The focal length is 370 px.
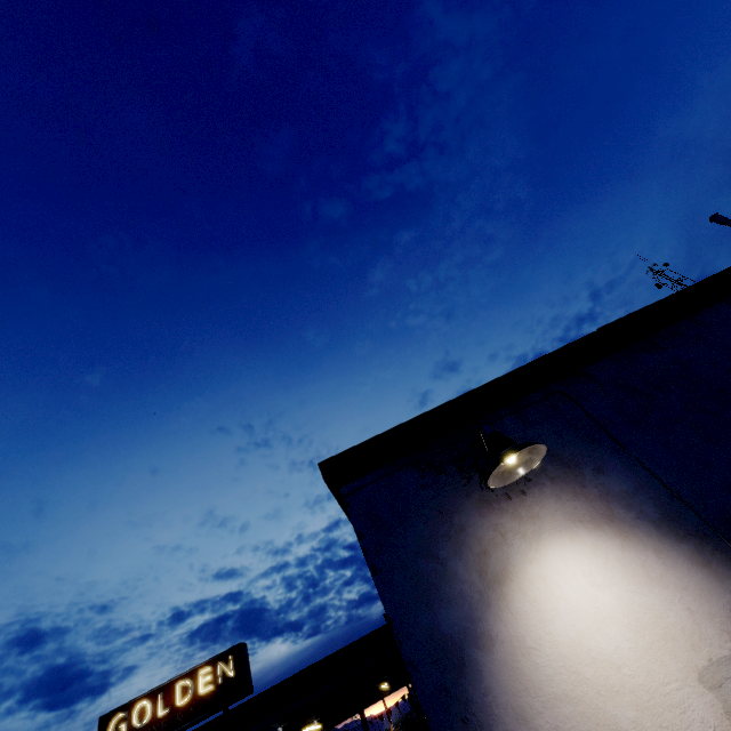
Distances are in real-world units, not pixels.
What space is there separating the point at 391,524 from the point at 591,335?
265 cm

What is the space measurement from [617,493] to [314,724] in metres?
21.6

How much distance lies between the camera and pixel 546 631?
7.41 feet

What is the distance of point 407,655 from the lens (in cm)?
231

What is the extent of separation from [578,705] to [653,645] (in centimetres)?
56

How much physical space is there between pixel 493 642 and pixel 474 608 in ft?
0.65

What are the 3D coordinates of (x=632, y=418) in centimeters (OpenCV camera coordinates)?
(222, 44, 304)

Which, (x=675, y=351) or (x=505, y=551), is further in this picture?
(x=675, y=351)

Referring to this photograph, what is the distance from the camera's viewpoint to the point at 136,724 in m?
12.7

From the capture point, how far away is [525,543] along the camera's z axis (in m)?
2.59

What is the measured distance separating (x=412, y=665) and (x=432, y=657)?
0.13m

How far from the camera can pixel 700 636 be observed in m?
2.11

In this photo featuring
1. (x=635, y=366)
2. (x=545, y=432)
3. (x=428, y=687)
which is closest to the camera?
(x=428, y=687)

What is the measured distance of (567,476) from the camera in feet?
9.31

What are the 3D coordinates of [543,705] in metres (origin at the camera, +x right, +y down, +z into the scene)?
(1.00, 1.90, 2.05)

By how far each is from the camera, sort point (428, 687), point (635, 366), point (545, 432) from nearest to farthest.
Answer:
point (428, 687) → point (545, 432) → point (635, 366)

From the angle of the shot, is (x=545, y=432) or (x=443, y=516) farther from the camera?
(x=545, y=432)

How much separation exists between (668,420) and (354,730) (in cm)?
2562

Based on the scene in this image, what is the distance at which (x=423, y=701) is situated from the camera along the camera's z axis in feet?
7.06

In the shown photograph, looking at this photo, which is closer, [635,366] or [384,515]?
[384,515]

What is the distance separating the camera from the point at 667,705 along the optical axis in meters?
1.96

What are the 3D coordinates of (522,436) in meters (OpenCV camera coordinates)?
(1.34, 0.61, 3.12)

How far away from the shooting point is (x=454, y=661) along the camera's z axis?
2244 mm
